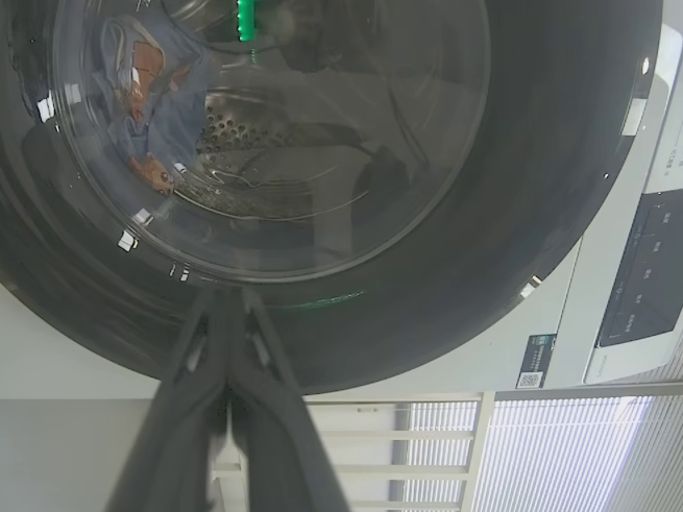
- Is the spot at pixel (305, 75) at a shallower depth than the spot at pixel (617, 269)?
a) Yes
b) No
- a
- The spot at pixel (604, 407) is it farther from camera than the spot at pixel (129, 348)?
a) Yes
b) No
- a
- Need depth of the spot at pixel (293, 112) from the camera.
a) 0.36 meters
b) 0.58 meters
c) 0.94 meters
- a
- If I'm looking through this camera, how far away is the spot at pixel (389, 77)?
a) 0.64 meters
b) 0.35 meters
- b
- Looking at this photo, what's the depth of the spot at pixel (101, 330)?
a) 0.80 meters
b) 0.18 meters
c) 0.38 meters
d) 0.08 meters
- c
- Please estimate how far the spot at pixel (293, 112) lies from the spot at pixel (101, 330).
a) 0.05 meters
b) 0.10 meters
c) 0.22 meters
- c
